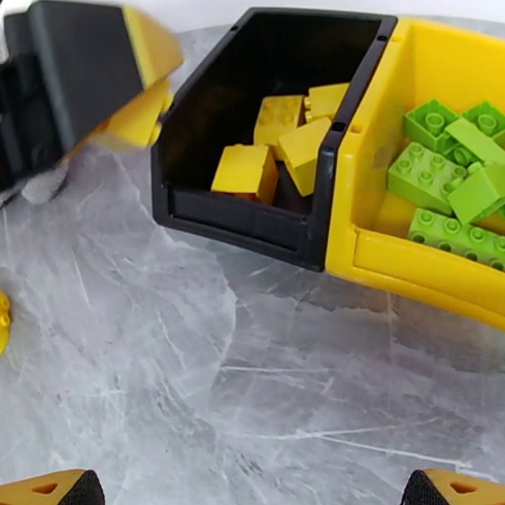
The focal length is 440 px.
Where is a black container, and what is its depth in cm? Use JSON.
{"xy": [279, 51], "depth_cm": 31.2}
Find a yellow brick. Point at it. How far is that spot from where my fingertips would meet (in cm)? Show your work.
Where the fingertips would meet: pixel (258, 497), depth ~ 9.0 cm
Yellow brick: pixel (247, 170), depth ~ 27.1 cm
Forward = object depth - fingertip depth = 27.1 - 9.0 = 18.1 cm
Right of the fingertips ~ -0.3 cm
Down from the fingertips ~ -11.9 cm
Straight-line distance = sqrt(forward**2 + right**2 + down**2) = sqrt(18.1**2 + (-0.3)**2 + (-11.9)**2) = 21.7 cm
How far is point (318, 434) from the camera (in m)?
0.221
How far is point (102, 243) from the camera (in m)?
0.326
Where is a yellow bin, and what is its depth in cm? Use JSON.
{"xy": [463, 68], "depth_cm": 24.2}
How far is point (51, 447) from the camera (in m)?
0.260
